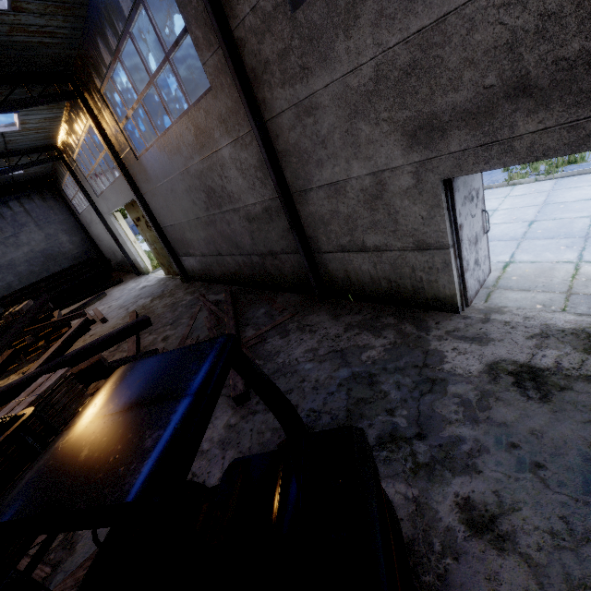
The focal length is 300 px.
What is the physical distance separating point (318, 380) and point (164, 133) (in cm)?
771

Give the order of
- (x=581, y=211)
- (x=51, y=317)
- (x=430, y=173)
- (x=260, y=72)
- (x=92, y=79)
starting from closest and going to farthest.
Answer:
(x=430, y=173), (x=260, y=72), (x=581, y=211), (x=92, y=79), (x=51, y=317)

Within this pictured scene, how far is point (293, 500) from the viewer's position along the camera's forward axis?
1985 mm

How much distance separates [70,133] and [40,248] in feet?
41.3

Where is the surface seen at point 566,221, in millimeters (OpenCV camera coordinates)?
(5808, -1593, 6332)

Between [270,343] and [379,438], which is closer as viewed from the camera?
[379,438]

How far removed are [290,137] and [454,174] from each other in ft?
9.33

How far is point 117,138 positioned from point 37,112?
4600 mm

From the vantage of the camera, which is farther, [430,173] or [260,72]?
[260,72]

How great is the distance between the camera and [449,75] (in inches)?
130

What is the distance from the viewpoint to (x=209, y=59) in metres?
5.49

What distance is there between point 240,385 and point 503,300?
461 centimetres

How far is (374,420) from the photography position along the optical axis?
373cm

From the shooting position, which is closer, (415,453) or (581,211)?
(415,453)

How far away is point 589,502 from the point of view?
7.80 ft

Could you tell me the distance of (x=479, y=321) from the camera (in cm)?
455

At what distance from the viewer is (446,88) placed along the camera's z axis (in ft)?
11.1

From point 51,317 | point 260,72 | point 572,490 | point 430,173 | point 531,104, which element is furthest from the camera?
point 51,317

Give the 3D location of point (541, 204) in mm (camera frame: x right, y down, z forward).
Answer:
(6181, -2285, 7422)

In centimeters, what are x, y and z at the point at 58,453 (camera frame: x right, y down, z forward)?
(-118, 79, 147)

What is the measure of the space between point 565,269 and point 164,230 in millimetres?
12136

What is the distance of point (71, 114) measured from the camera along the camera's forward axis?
1175 centimetres

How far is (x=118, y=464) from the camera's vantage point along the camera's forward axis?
1240 mm
